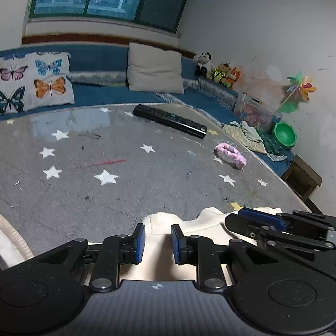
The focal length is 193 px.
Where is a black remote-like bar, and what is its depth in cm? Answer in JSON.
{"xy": [170, 122], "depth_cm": 38.9}
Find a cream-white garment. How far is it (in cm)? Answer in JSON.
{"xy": [190, 222], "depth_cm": 20.1}
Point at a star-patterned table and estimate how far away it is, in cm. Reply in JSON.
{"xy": [131, 168], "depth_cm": 26.6}
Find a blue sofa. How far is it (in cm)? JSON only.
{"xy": [95, 93], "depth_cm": 129.1}
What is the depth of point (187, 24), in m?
2.003
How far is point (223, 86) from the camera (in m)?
1.795
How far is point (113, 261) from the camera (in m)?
0.075
